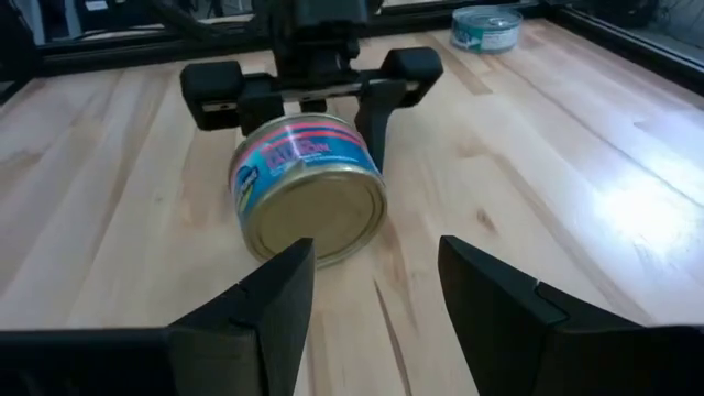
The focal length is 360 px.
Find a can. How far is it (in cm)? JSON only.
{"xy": [306, 183], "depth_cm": 17.0}
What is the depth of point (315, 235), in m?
0.20
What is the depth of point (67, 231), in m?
0.25
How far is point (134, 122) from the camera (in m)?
0.37
